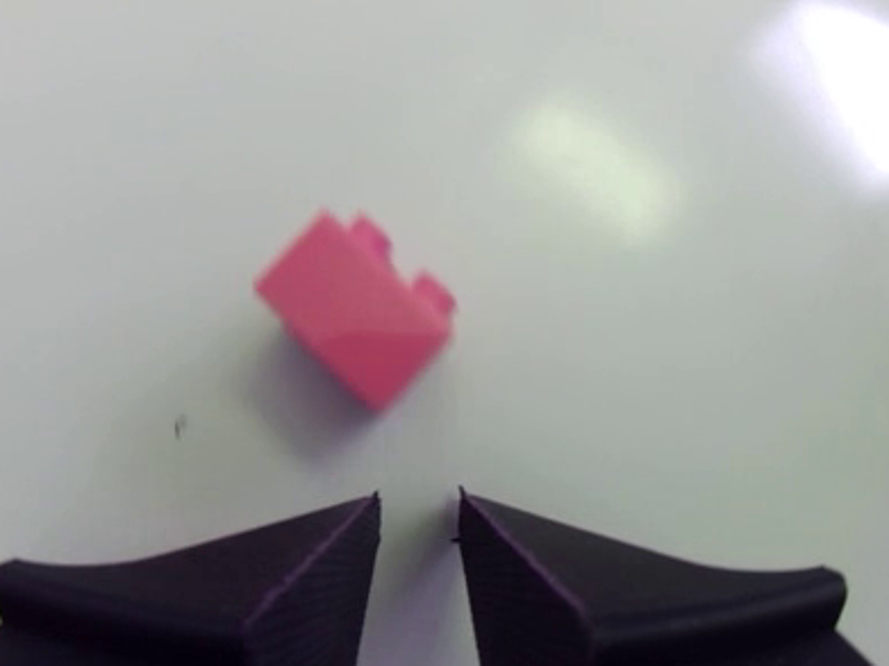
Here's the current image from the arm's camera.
I want to know how far the red brick is from the camera. No need to be exact. Reply in plain English.
=> Approximately 3 inches.
Is the red brick more than 0.4 inches in width? Yes or no?
=> Yes.
